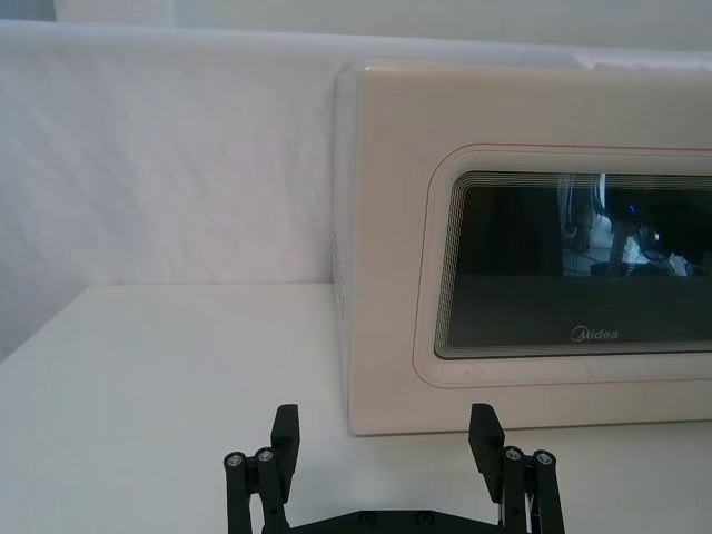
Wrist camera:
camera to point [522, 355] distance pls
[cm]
30 centimetres or so.

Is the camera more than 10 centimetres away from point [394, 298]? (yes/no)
yes

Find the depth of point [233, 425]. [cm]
Around 35 centimetres.

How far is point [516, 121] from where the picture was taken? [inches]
It's roughly 9 inches from the lens.

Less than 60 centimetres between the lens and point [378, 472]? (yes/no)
yes

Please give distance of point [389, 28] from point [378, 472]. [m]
I get 0.53 metres.

